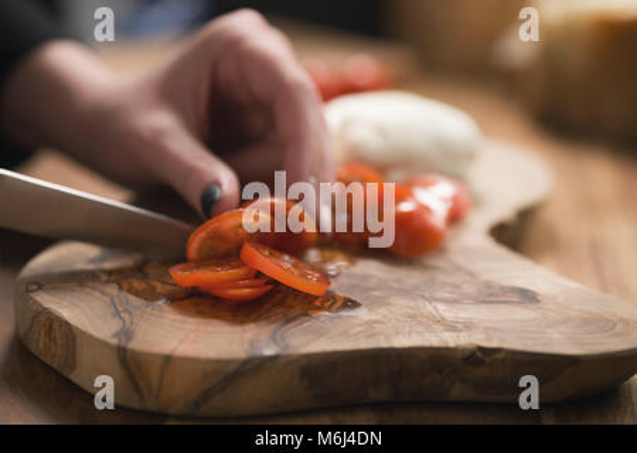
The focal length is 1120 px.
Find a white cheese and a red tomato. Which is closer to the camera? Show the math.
White cheese: pixel (402, 133), depth ≈ 60.8 cm
Red tomato: pixel (285, 268), depth ≈ 46.4 cm
Compare the depths: 46.4 < 60.8
Closer to the camera: red tomato
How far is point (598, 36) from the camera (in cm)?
76.8
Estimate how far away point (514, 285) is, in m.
0.490
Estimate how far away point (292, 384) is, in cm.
42.8
